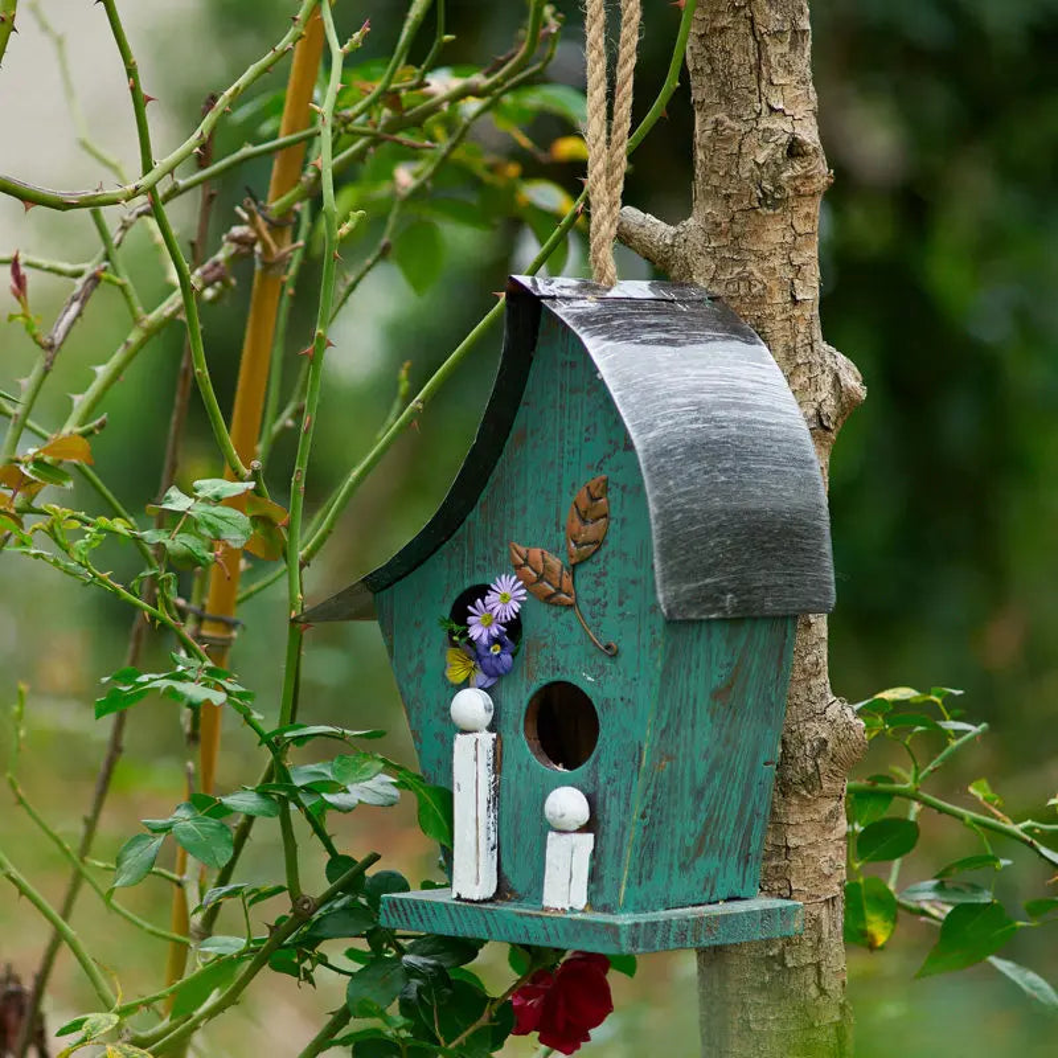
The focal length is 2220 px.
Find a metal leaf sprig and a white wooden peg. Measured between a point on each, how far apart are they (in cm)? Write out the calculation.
Metal leaf sprig: at (577, 549), depth ≈ 81.9 cm
White wooden peg: at (475, 799), depth ≈ 83.2 cm
Difference in the image plane ≈ 10.1 cm
Depth difference = 83.2 - 81.9 = 1.3 cm
Total distance = √(difference in the image plane² + depth difference²) = √(10.1² + 1.3²) = 10.2 cm
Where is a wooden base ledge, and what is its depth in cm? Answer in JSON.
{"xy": [595, 925], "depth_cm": 77.6}
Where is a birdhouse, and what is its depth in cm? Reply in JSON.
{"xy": [611, 627], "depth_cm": 80.8}
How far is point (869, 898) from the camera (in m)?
0.950
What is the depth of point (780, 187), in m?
0.880
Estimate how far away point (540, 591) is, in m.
0.827
